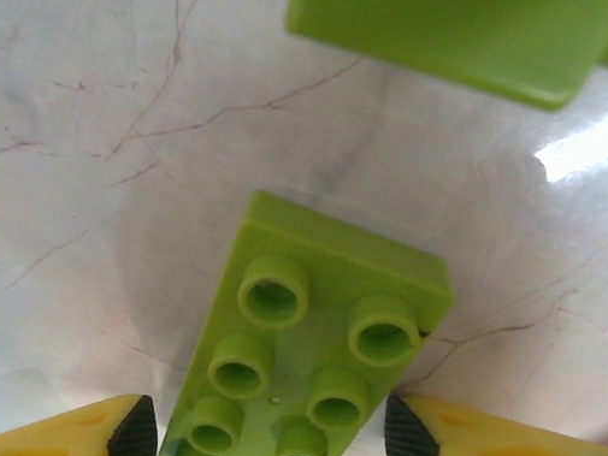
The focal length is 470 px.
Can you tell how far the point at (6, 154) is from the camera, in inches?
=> 2.8
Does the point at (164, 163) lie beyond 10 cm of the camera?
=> No
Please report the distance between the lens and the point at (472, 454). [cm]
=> 6.6
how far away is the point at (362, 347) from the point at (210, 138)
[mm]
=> 37
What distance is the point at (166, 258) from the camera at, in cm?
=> 7.8
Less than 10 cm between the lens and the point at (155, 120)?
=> Yes
